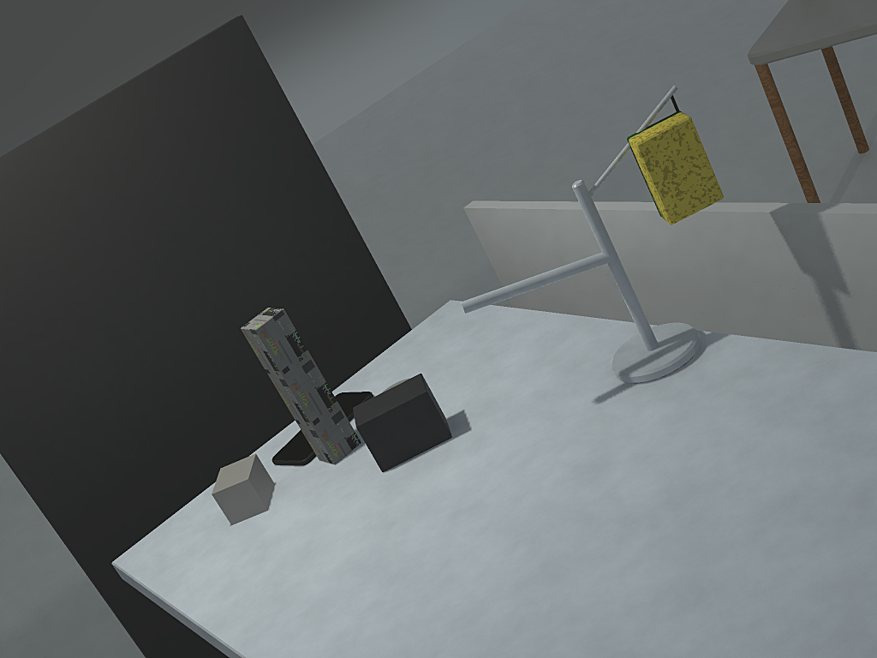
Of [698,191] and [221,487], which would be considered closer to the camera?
[698,191]

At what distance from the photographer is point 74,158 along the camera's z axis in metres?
1.798

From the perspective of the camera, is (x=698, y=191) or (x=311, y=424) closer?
(x=698, y=191)

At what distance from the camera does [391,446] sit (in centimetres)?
153.2

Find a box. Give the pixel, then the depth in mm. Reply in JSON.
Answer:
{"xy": [301, 385], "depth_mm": 1585}

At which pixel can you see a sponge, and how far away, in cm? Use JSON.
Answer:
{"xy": [675, 167], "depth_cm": 136.7}

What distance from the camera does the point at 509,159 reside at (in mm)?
4698

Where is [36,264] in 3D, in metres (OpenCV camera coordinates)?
(-0.554, -0.089, 1.782)

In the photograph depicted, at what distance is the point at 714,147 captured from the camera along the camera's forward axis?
151.93 inches

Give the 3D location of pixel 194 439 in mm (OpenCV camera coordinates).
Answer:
(-364, 164, 1932)

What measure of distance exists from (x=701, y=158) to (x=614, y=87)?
3602 mm

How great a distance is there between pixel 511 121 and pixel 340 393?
11.443ft

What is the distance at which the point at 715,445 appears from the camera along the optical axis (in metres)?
1.270

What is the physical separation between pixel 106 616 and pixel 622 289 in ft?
6.609

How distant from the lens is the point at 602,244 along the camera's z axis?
141.5cm

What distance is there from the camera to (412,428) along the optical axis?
152.7cm

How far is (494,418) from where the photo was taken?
1532 millimetres

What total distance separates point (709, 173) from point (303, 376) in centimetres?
54.8

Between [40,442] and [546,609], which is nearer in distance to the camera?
[546,609]
